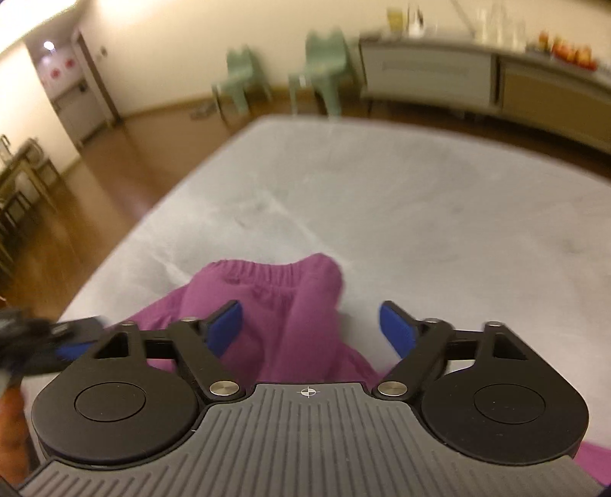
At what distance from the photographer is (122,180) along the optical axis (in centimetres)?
182.3

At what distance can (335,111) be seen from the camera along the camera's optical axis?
4.657 feet

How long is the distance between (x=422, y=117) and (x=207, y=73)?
1.897 m

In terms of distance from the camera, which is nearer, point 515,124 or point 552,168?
point 552,168

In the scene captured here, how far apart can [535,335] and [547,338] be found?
0.038ft

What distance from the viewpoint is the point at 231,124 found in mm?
1819

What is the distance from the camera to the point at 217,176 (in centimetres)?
42.4

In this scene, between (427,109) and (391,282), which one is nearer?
(391,282)

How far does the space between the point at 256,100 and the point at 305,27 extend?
29.93 inches

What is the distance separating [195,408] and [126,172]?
2.427m

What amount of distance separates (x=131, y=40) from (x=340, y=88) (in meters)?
2.584

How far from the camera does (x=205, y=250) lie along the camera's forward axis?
0.319 meters

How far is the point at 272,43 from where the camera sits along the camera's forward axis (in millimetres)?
1603

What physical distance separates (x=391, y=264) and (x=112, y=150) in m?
3.440

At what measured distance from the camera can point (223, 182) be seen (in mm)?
409

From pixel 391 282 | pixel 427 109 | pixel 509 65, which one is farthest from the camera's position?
pixel 427 109

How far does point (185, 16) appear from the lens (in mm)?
1636

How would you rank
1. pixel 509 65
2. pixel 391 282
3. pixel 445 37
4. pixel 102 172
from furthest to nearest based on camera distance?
pixel 102 172, pixel 445 37, pixel 509 65, pixel 391 282

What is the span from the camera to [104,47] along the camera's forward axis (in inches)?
89.21

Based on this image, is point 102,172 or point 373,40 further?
point 102,172

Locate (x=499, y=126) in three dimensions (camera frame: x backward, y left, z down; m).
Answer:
(-1.070, -0.900, -0.568)

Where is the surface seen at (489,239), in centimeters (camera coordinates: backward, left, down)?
(-23.5, -16.9, -0.6)

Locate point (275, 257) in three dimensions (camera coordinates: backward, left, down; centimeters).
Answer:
(-28.6, 3.6, 1.1)
